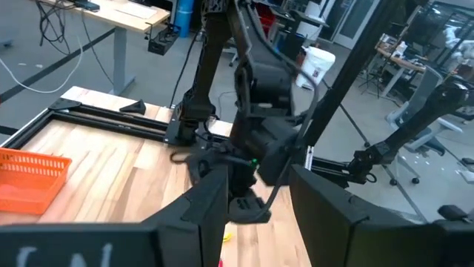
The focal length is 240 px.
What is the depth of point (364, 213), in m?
0.06
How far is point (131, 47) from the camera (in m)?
3.33
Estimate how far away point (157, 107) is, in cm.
84.6
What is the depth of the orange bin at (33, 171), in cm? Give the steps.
Actual size: about 12.1 cm
Edges: (28, 213), (36, 153)
Apparent size = sqrt((36 - 28)^2 + (213 - 153)^2) = 61 px
Distance from the camera = focal length * actual size / apparent size = 240 * 12.1 / 61 = 47.6 cm
